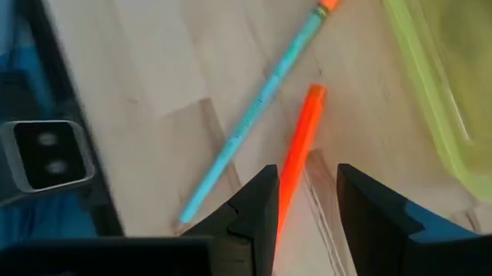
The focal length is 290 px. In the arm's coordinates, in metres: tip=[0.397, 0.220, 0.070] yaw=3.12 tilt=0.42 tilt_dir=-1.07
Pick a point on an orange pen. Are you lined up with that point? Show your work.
Orange pen: pixel (296, 158)
Spot straight below the gripper: (325, 156)
Error right in the image ≈ -0.016 m
Error up in the image ≈ -0.001 m
Image right, in the arm's axes = (cos(yaw), sin(yaw)) = (cos(3.12), sin(3.12)) = (-1.000, 0.022)
Image up, in the arm's axes = (-sin(yaw), cos(yaw)) = (-0.022, -1.000)
Move = error right · image right + error up · image up = -0.016 · (-1.000, 0.022) + (-0.001) · (-0.022, -1.000) = (0.016, 0.001) m
Target = tip + move = (0.397, 0.220) + (0.016, 0.001) = (0.413, 0.221) m
Distance to move = √(0.016² + 0.001²) = 0.016 m
Lined up (within 0.02 m)? 0.016 < 0.02, so yes
